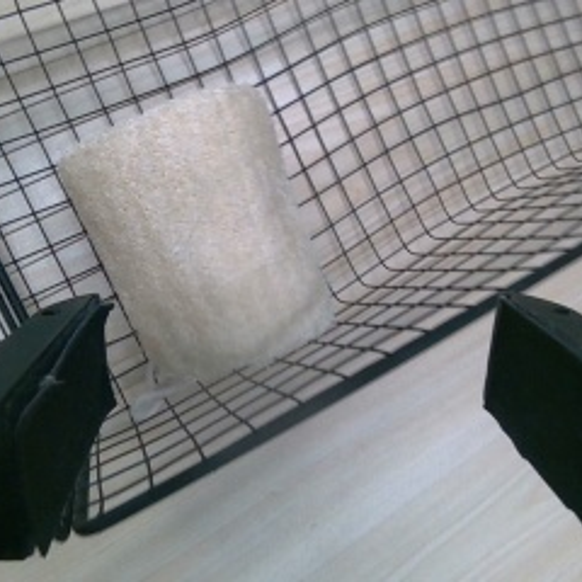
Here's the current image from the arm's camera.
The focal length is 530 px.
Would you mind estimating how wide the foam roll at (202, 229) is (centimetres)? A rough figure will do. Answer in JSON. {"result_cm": 6}
